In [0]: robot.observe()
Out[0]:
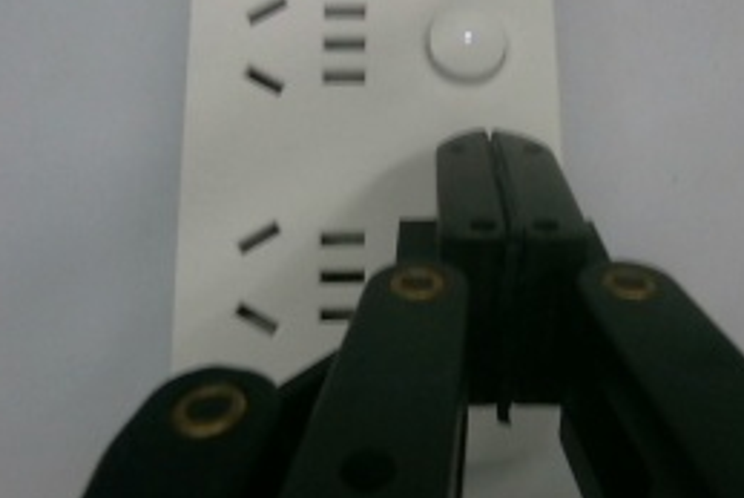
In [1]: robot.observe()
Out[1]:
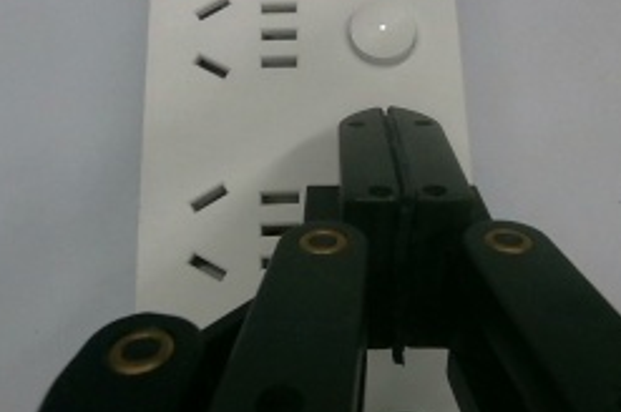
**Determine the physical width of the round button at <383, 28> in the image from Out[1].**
15 mm

